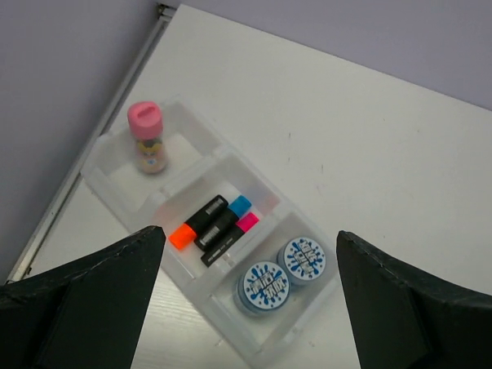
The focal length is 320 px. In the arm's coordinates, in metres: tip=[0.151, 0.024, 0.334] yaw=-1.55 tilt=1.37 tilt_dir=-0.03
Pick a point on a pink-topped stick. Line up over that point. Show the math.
Pink-topped stick: at (147, 139)
Where the gripper would land: (203, 320)
Error right in the image ≈ -0.099 m
Error up in the image ≈ 0.209 m
Image right, in the arm's axes = (cos(yaw), sin(yaw)) = (cos(-1.55), sin(-1.55)) = (0.021, -1.000)
Image up, in the arm's axes = (-sin(yaw), cos(yaw)) = (1.000, 0.021)
Move = error right · image right + error up · image up = -0.099 · (0.021, -1.000) + 0.209 · (1.000, 0.021) = (0.207, 0.103) m
Target = tip + move = (0.151, 0.024) + (0.207, 0.103) = (0.358, 0.127) m
Distance to move = √(0.207² + 0.103²) = 0.231 m
Already lined up (within 0.02 m)? 0.231 ≥ 0.02, so no
